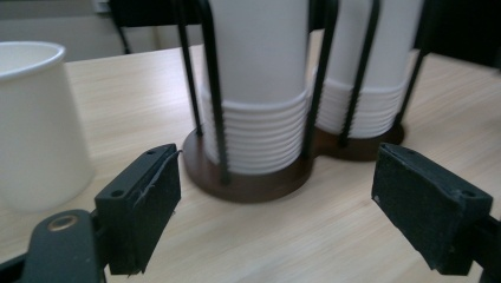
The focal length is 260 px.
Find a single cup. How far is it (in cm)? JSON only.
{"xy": [36, 124], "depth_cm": 13.8}
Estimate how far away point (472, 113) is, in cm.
27.8
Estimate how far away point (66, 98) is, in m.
0.153
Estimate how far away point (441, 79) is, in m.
0.360
